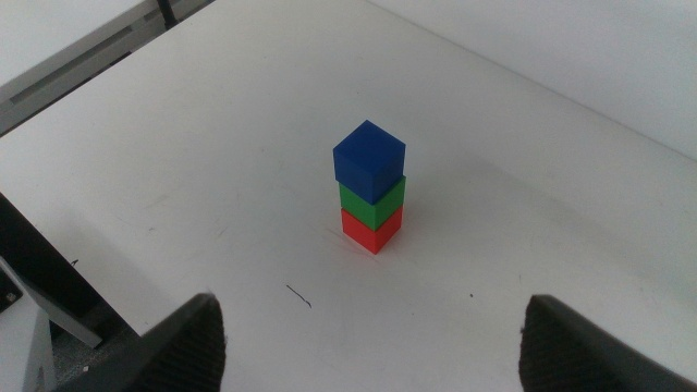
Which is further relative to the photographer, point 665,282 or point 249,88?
point 249,88

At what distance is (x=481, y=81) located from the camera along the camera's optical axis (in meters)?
0.693

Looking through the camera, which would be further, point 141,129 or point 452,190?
point 141,129

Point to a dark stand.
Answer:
(44, 283)

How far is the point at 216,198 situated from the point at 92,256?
0.151 meters

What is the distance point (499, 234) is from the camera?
566mm

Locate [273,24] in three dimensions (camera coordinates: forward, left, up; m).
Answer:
(0.772, 0.117, 0.266)

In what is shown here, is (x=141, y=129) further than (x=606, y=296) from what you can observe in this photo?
Yes

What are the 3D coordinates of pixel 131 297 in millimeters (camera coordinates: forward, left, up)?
(535, 235, -111)

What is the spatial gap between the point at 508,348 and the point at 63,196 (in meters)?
0.546

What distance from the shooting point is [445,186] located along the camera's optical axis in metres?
0.602

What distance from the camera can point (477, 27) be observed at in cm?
72.9

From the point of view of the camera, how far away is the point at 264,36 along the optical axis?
2.487 ft

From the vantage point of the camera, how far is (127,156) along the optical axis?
2.106 feet

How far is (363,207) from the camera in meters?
0.488

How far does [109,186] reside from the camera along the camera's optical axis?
61.7cm

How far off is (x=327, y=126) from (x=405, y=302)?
0.260 meters

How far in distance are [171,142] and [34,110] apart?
0.944ft
